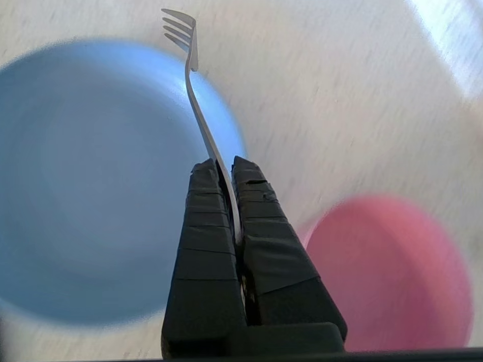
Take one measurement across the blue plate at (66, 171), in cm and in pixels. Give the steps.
Real span ~ 19.3 cm
Opposite edges: (25, 317), (103, 40)
Apparent span = sqrt((103 - 25)**2 + (317 - 40)**2) = 288 px
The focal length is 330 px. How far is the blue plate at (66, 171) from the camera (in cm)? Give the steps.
Distance = focal length * real span / apparent span = 330 * 19.3 / 288 = 22.1 cm
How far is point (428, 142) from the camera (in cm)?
27.2
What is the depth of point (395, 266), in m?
0.224
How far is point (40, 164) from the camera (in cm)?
23.4
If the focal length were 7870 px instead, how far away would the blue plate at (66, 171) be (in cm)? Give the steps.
Distance = focal length * real span / apparent span = 7870 * 19.3 / 288 = 527.4 cm
